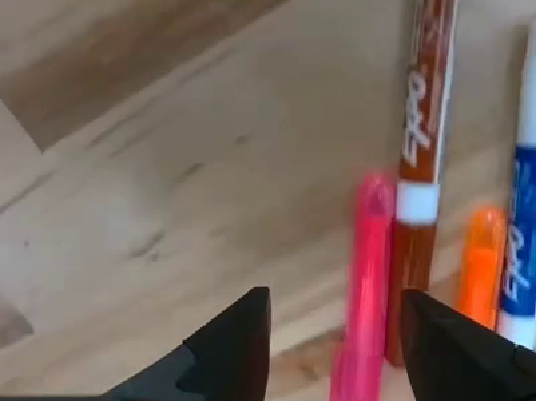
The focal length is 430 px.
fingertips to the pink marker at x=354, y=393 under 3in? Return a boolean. true
